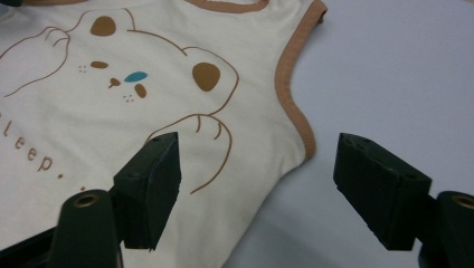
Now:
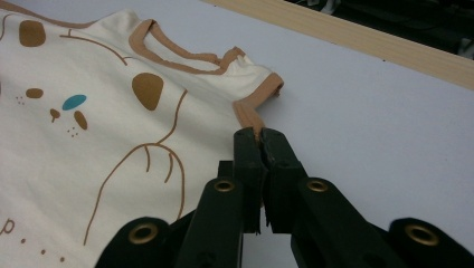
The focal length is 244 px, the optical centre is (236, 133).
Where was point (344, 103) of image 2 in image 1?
[391, 35]
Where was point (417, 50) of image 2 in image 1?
out of view
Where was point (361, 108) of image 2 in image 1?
[410, 41]
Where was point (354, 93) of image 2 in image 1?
[403, 26]
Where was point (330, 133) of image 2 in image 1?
[376, 63]
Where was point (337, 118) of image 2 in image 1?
[383, 50]
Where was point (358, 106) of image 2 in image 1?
[406, 39]
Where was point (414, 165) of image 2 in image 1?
[467, 94]
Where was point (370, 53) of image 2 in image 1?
out of view
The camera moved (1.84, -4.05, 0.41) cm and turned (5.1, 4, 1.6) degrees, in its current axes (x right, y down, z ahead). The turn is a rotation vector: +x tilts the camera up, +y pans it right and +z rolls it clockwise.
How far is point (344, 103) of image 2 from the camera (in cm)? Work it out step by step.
In image 1: (391, 35)
Lens distortion: small
Corrected for the turn = (391, 35) rotated by (-5.1, -4, -1.6) degrees = (362, 59)
Shift in y = 59 - 103 = -44 px
Pixels from centre = 59 - 133 = -74 px
Depth = (focal length * move down - pixels from centre * move ahead) / shift = (244 * (-4.05) - (-74) * 0.41) / (-44) = (-988.2 - (-30.34)) / (-44) = -957.86 / (-44) = 21.8 cm
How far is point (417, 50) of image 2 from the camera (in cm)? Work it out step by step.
In image 1: out of view, so can't triangulate
Depth by eye ≈ 26.8 cm
